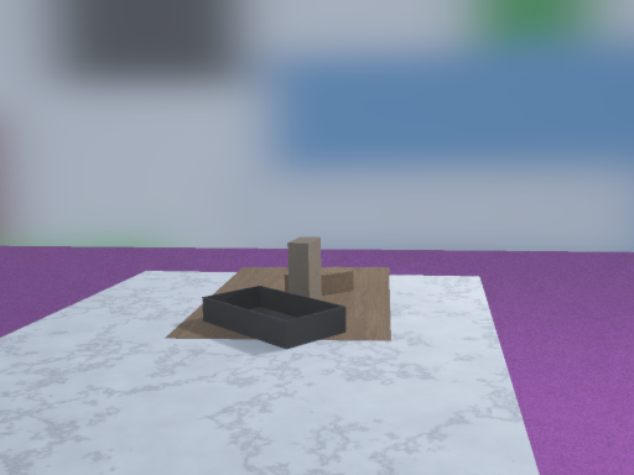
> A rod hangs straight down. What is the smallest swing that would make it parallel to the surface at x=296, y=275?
0°
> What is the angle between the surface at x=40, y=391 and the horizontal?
0°
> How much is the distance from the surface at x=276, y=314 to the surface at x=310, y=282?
8.1cm
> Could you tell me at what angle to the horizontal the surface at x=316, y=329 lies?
90°
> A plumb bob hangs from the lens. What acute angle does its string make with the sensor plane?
8°
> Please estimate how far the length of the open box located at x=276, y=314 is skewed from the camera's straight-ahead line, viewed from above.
42°
